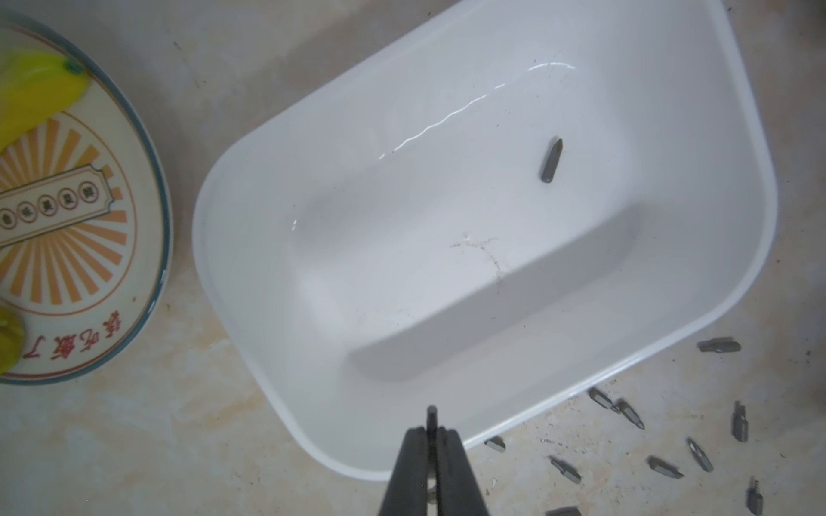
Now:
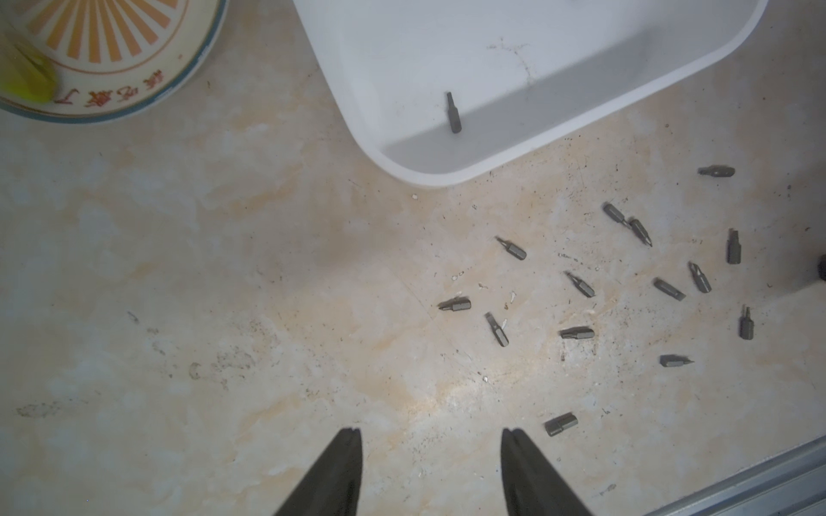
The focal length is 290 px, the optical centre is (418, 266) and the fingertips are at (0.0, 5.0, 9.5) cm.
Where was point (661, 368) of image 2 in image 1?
out of view
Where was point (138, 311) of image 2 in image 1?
[130, 515]
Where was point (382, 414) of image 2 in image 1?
out of view
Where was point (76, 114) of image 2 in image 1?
[44, 373]
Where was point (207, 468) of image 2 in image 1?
out of view
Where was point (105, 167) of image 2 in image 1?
[82, 391]
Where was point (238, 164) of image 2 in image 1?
[206, 379]
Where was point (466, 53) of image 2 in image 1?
[426, 254]
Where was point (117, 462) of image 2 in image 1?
out of view
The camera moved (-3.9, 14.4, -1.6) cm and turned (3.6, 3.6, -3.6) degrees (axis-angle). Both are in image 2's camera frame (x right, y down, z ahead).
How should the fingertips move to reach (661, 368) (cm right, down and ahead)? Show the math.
Same point in image 1: out of view, so can't triangulate
Depth by eye ≈ 23.2 cm
Right of the camera ≈ 19.4 cm
Down from the camera ≈ 7.6 cm
Offset = (right, down, depth) - fingertips = (19.4, 7.6, 23.2) - (0.0, 5.0, 9.5) = (19.4, 2.6, 13.7) cm
If I closed now, would that point be between the fingertips? no
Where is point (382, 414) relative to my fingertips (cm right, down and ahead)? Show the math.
Same point in image 1: out of view, so can't triangulate
Depth by eye ≈ 22.2 cm
Right of the camera ≈ -2.8 cm
Down from the camera ≈ 10.6 cm
Offset = (right, down, depth) - fingertips = (-2.8, 10.6, 22.2) - (0.0, 5.0, 9.5) = (-2.8, 5.6, 12.7) cm
If I closed now, would that point be between the fingertips? no
